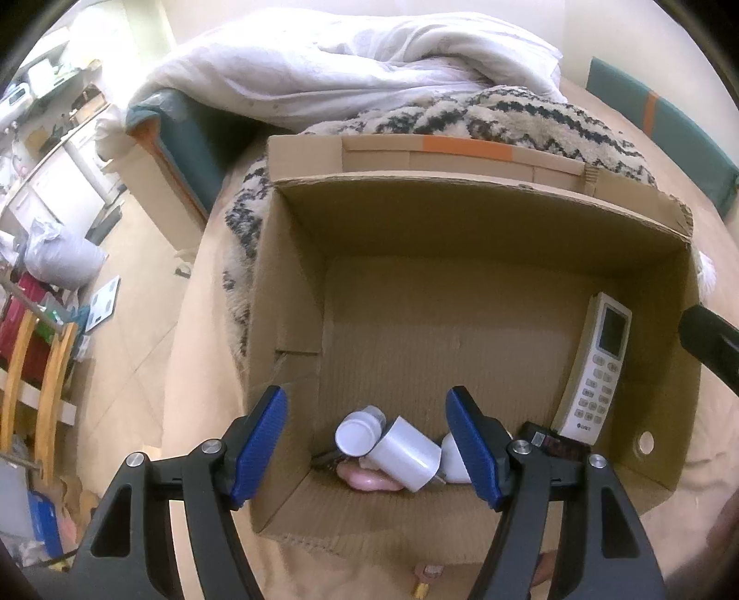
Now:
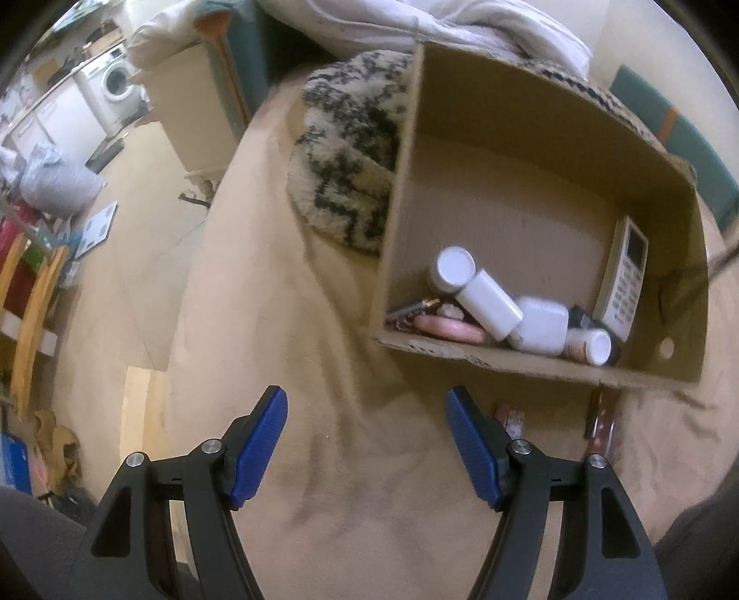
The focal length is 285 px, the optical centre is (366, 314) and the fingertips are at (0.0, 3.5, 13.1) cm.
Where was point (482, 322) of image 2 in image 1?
[394, 478]
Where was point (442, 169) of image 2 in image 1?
[358, 298]
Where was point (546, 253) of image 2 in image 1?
[488, 372]
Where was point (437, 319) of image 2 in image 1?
[351, 473]
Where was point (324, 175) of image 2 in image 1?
[243, 326]
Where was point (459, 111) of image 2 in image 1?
[360, 234]
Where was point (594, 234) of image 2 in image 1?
[557, 327]
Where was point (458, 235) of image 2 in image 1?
[378, 374]
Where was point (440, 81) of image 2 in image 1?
[317, 213]
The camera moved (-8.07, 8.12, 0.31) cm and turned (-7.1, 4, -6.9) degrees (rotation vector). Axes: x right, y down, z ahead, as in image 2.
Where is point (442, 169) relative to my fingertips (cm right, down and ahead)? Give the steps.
Match in image 1: (358, 298)
Lens distortion: too large to triangulate
Depth ≈ 21.2 cm
Right of the camera ≈ 6.4 cm
Down from the camera ≈ -12.2 cm
Offset = (right, down, depth) - fingertips = (6.4, -12.2, 21.2) - (0.0, 3.5, 13.1) = (6.4, -15.7, 8.1) cm
Would closing now pinch that exact spot? no
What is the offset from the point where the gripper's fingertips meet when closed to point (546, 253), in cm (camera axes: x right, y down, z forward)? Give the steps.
Match in image 1: (488, 372)
Lens distortion: too large to triangulate
Depth ≈ 20.5 cm
Right of the camera ≈ 15.4 cm
Down from the camera ≈ -5.2 cm
Offset = (right, down, depth) - fingertips = (15.4, -5.2, 20.5) - (0.0, 3.5, 13.1) = (15.4, -8.7, 7.4) cm
Would closing now pinch that exact spot? no
